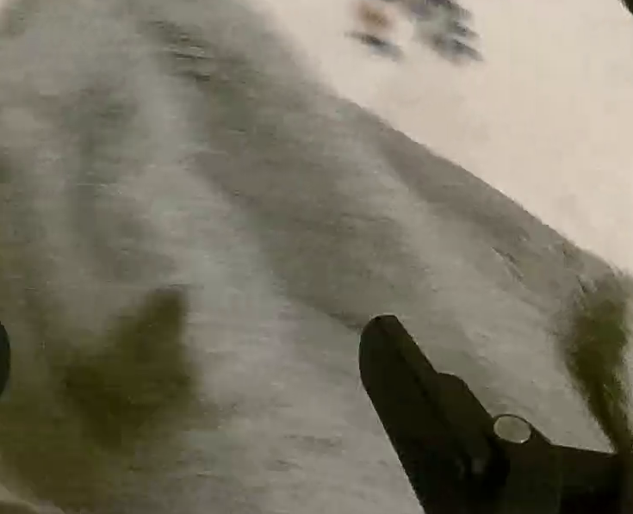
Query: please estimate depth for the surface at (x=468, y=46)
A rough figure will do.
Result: 24 centimeters
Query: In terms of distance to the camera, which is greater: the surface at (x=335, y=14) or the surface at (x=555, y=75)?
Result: the surface at (x=555, y=75)
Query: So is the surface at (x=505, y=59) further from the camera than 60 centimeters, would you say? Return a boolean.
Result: false
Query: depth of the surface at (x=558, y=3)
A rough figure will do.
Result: 27 centimeters
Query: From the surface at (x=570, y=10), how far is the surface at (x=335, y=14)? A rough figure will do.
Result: 16 centimeters
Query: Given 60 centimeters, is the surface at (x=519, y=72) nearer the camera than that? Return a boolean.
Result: true
